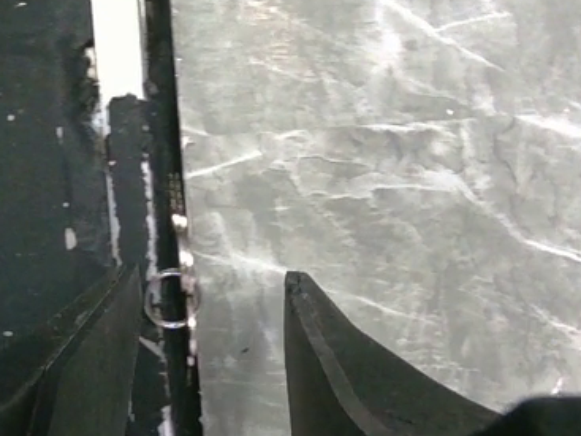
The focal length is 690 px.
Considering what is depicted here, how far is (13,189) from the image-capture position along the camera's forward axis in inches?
5.97

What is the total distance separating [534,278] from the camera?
0.17 metres

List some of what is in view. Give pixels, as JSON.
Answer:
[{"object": "small metal ring", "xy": [170, 297]}]

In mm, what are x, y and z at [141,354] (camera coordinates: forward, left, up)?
(161, 35, -32)

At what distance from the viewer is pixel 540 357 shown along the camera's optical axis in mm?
178

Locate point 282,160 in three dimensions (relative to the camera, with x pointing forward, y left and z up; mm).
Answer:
(162, 2, 13)

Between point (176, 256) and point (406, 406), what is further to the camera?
point (176, 256)

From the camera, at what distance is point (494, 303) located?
17.5 centimetres

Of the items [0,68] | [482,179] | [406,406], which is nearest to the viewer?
[406,406]

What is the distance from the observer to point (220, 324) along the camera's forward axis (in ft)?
0.54

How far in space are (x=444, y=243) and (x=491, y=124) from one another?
31mm

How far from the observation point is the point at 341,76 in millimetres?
162

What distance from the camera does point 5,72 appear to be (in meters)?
0.15

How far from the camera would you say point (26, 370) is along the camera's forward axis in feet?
0.29

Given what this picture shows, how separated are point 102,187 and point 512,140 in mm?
99

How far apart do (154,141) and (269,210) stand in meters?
0.03

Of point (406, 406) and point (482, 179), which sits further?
point (482, 179)
